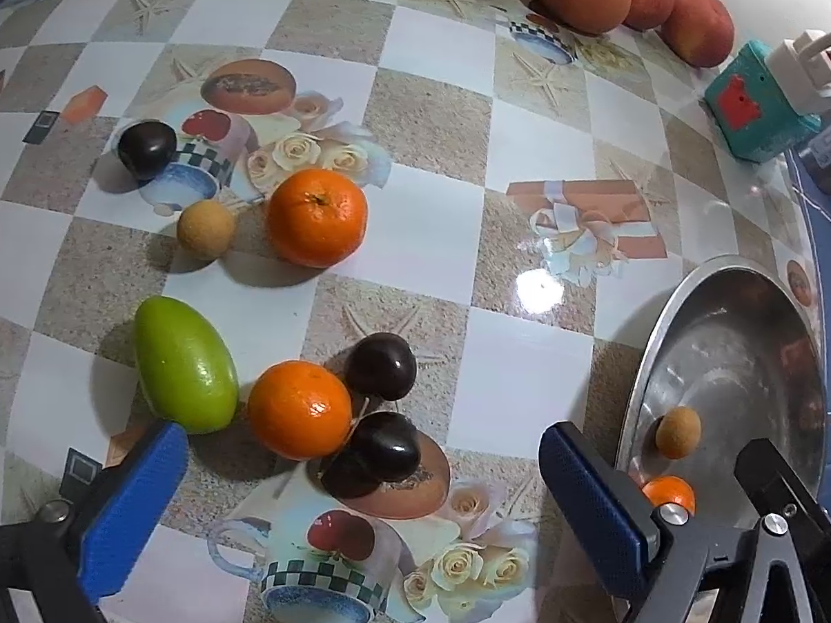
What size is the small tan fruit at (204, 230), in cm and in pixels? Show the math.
Real size ≈ 2.5 cm
Endpoints: (191, 254), (222, 202)
Size in the image = sqrt((222 - 191)^2 + (254 - 202)^2) = 61 px
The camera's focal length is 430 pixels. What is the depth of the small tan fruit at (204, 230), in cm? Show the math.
Distance = focal length * real size / size in the image = 430 * 2.5 / 61 = 17.6 cm
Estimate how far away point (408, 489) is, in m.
0.160
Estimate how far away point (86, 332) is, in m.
0.165
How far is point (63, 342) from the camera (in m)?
0.162
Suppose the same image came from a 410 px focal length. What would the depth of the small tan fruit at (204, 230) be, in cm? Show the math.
Distance = focal length * real size / size in the image = 410 * 2.5 / 61 = 16.8 cm
